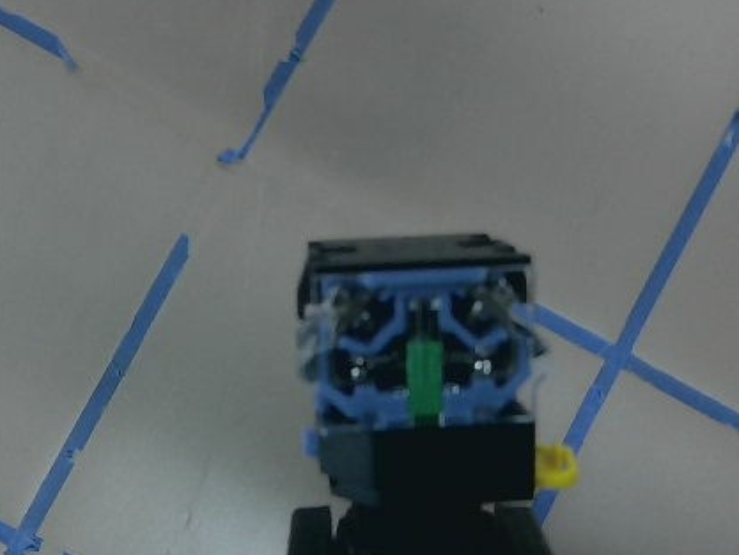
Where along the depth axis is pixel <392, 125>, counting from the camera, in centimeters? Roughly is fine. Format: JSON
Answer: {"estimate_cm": 46}
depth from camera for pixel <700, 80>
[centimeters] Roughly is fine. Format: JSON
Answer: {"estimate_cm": 47}
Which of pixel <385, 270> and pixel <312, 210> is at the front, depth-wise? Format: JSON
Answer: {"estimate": "pixel <385, 270>"}
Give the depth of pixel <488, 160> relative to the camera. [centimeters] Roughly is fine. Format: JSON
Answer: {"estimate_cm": 46}
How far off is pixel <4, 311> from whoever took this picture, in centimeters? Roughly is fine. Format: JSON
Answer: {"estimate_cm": 44}
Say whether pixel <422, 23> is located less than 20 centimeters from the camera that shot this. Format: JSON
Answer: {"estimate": false}
